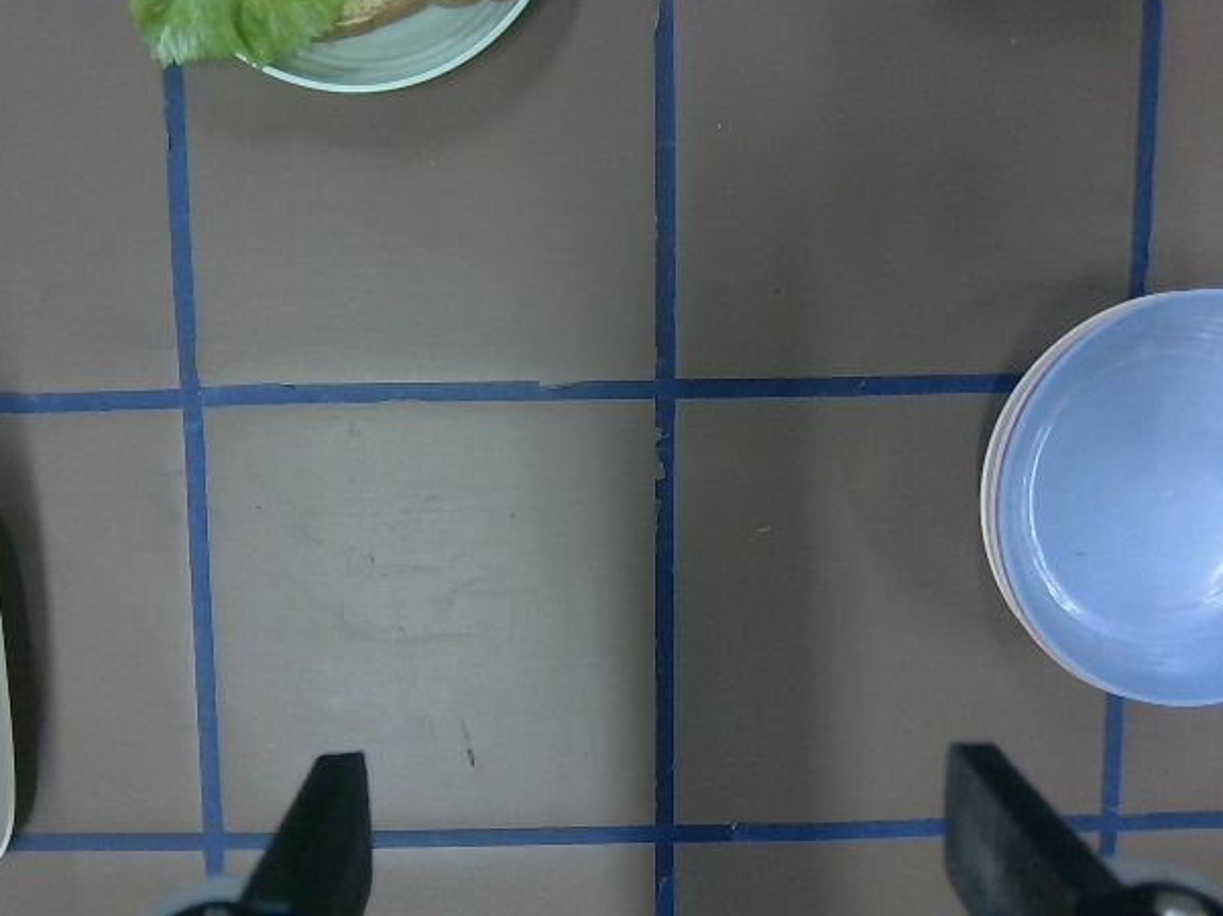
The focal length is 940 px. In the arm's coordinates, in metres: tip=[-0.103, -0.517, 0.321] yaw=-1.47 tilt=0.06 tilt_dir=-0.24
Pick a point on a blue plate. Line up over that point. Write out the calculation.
Blue plate: at (1108, 487)
Spot straight below the gripper: (594, 505)
Offset right in the image: about 0.264 m
Offset up in the image: about 0.003 m
Image right, in the arm's axes = (cos(yaw), sin(yaw)) = (cos(-1.47), sin(-1.47)) = (0.101, -0.995)
Image up, in the arm's axes = (-sin(yaw), cos(yaw)) = (0.995, 0.101)
Move = offset right * image right + offset up * image up = 0.264 * (0.101, -0.995) + 0.003 * (0.995, 0.101) = (0.030, -0.262) m
Target = tip + move = (-0.103, -0.517) + (0.030, -0.262) = (-0.073, -0.779) m
Distance to move = sqrt(0.030^2 + (-0.262)^2) = 0.264 m
Already lined up (within 0.02 m)? 0.264 >= 0.02, so no
